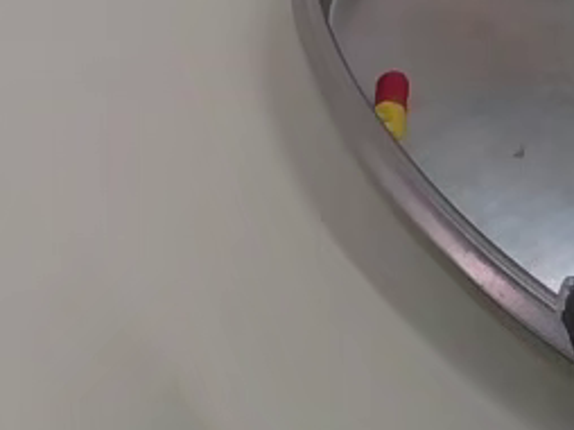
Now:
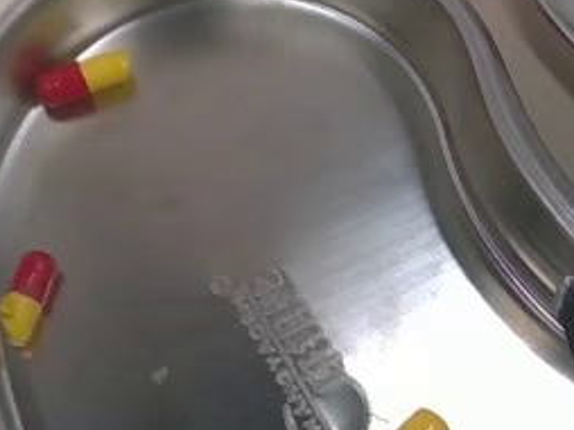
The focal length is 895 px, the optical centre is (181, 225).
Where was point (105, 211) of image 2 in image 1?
[431, 41]
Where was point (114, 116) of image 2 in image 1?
out of view
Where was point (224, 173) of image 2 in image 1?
[524, 0]
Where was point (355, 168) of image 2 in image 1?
out of view
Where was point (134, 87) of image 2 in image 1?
out of view
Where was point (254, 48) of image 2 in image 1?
out of view
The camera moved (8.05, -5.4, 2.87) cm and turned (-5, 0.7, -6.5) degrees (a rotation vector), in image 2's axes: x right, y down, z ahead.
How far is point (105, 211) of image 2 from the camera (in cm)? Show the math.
In image 1: (431, 41)
Lens distortion: small
With the camera's turn undone = (431, 41) rotated by (5, -0.7, 6.5) degrees = (448, -11)
Parallax in x = 448 - 105 = 343 px
Pixels from centre = 448 - 181 = 267 px
Depth = (focal length * move right - pixels from centre * move ahead) / parallax = (895 * 8.05 - 267 * 2.87) / 343 = (7204.75 - 766.29) / 343 = 6438.46 / 343 = 18.8 cm
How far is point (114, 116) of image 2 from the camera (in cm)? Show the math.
In image 1: out of view, so can't triangulate
Depth by eye: about 19.4 cm
